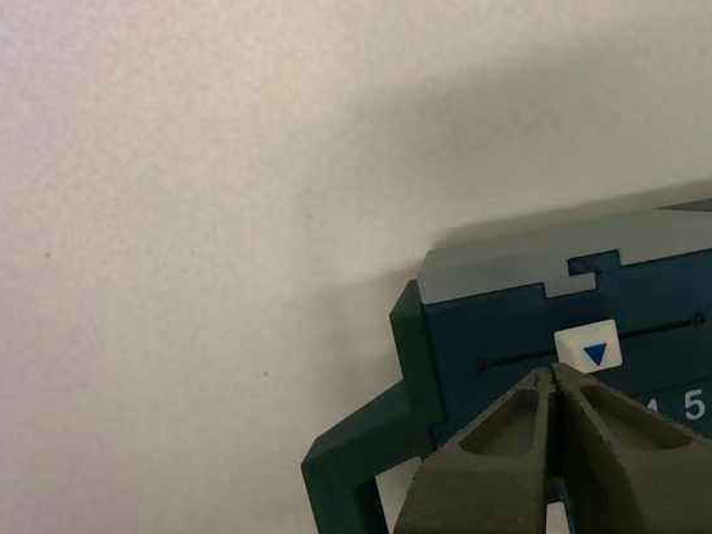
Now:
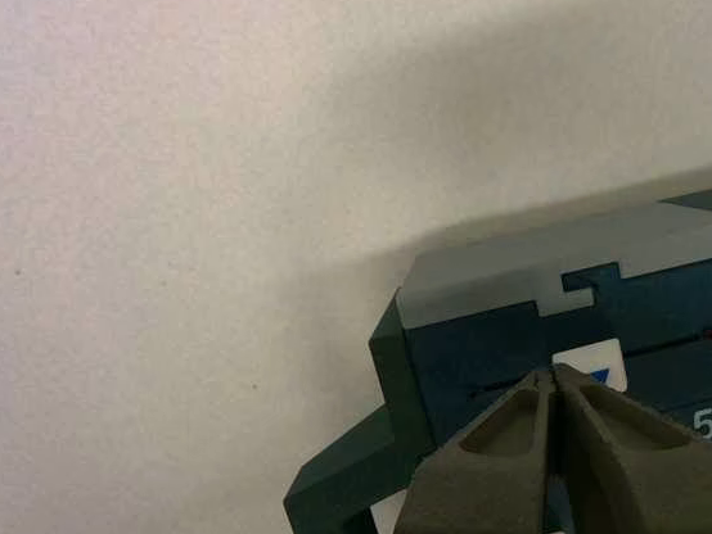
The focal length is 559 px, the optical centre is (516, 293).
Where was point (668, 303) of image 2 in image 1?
[663, 290]
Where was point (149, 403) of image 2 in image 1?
[162, 387]
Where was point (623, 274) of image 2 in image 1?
[623, 261]
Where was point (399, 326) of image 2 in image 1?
[417, 301]
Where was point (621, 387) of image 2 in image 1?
[616, 364]
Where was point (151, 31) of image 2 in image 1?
[191, 37]
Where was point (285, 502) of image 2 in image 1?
[303, 467]
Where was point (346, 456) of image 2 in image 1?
[361, 426]
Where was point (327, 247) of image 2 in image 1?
[342, 242]
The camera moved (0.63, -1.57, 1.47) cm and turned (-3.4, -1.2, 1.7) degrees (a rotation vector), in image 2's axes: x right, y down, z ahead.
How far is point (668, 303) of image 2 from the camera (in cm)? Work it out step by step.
In image 1: (663, 290)
Lens distortion: small
Without the rotation = (663, 290) rotated by (3.4, 1.2, -1.7) degrees = (675, 252)
Parallax in y = 252 − 303 = -51 px
Pixels from centre = 252 − 293 = -41 px
Depth = (focal length × move down − pixels from centre × move ahead) / parallax = (559 × (-1.57) − (-41) × 1.47) / (-51) = (-877.63 − (-60.27)) / (-51) = -817.36 / (-51) = 16.0 cm
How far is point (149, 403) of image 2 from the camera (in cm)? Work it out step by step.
In image 1: (162, 387)
Lens distortion: small
Without the rotation = (162, 387) rotated by (3.4, 1.2, -1.7) degrees = (184, 362)
Parallax in y = 362 − 403 = -41 px
Pixels from centre = 362 − 293 = 69 px
Depth = (focal length × move down − pixels from centre × move ahead) / parallax = (559 × (-1.57) − 69 × 1.47) / (-41) = (-877.63 − 101.43) / (-41) = -979.06 / (-41) = 23.9 cm
